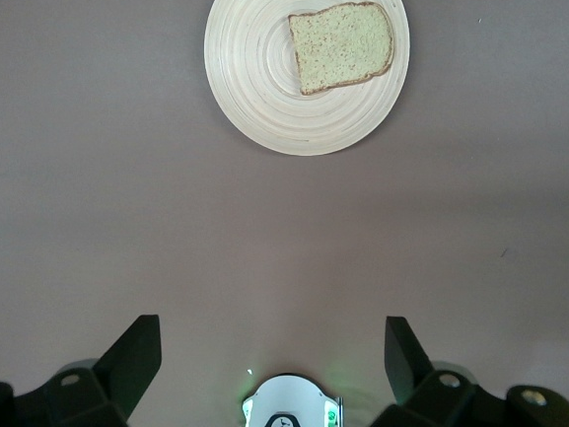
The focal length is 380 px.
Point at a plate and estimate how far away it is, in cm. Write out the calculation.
Pixel: (248, 46)
Opposite edges: (204, 54), (408, 54)
Size in the image = 408 − 204 = 204 px
Real size ≈ 30.0 cm
Depth = focal length × real size ÷ size in the image = 380 × 30.0 ÷ 204 = 55.9 cm
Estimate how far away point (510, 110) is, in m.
0.593
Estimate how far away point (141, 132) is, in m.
0.642
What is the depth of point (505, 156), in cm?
61.1
